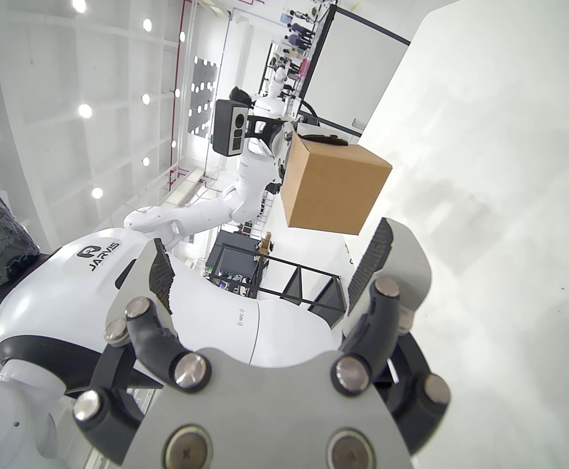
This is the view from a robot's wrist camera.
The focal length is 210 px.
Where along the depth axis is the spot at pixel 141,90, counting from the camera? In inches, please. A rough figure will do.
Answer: Its depth is about 181 in.
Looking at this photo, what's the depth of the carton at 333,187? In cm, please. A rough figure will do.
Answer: Maybe 20 cm.
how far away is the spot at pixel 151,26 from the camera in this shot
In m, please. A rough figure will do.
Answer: I'd estimate 4.31 m.
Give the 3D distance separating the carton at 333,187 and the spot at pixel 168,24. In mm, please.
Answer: The distance is about 7152 mm.
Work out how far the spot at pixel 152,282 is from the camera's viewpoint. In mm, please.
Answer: I'd say 91 mm.
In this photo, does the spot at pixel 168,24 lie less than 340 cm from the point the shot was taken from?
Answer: no
